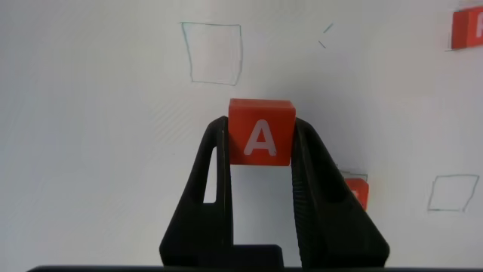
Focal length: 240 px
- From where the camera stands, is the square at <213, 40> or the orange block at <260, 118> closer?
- The orange block
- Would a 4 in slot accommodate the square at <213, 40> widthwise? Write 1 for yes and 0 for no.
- 1
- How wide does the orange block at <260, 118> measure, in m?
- 0.029 m
